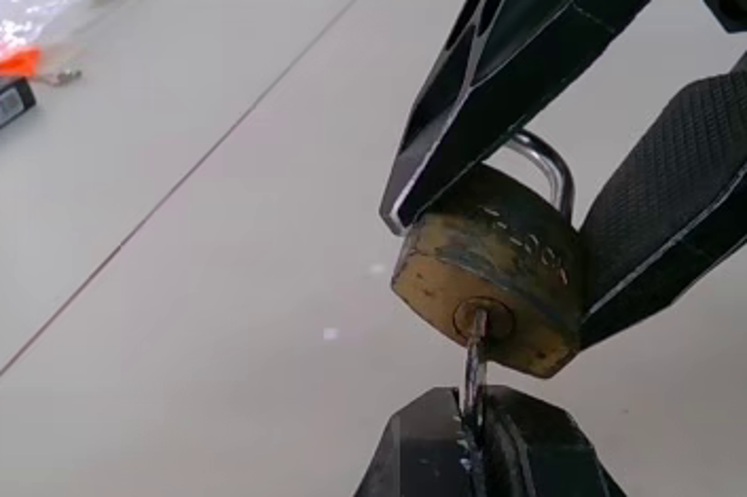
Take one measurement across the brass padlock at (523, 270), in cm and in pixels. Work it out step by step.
Physical size ≈ 2.3 cm
Edges: (447, 194), (579, 326)
Size in pixels = √((579 - 447)² + (326 - 194)²) = 187 px
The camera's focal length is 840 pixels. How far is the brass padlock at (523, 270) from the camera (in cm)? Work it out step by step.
Distance = focal length × physical size / size in pixels = 840 × 2.3 / 187 = 10.3 cm
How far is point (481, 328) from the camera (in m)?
0.10
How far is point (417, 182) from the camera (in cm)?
10.3
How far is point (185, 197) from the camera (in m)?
0.32
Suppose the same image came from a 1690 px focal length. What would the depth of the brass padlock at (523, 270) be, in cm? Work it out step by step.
Distance = focal length × physical size / size in pixels = 1690 × 2.3 / 187 = 20.8 cm
